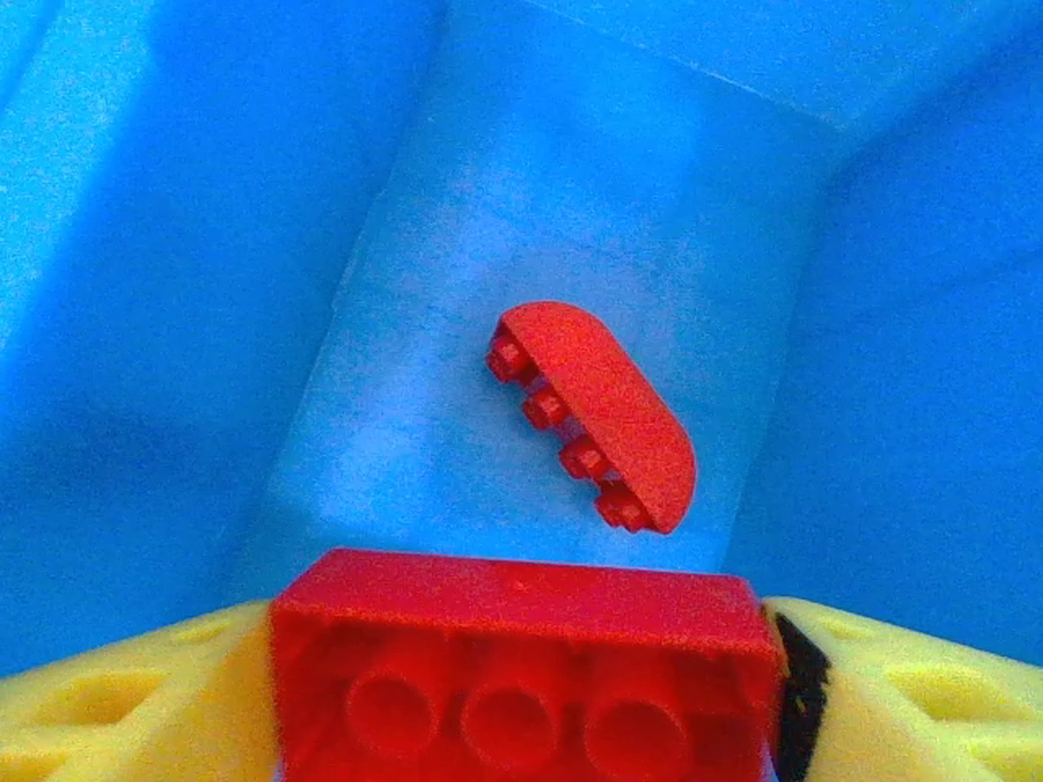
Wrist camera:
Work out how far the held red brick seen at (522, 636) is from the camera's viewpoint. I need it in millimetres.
75 mm

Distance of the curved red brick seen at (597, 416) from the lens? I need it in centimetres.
14.5 cm

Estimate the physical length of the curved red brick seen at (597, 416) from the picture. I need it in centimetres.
6.2 cm

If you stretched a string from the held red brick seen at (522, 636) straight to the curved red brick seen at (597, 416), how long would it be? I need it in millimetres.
75 mm

